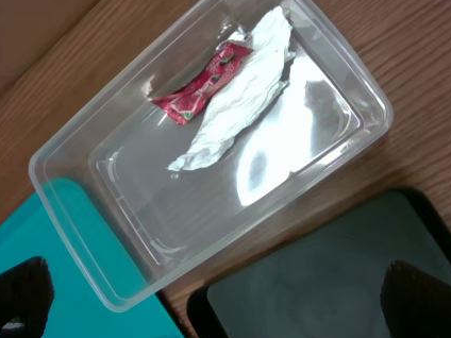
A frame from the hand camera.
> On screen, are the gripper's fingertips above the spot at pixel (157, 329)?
yes
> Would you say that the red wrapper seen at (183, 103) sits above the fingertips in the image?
yes
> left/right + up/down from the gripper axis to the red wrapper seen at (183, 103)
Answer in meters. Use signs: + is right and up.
-0.038, -0.043
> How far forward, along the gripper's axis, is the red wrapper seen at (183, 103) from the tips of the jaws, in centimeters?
30.6
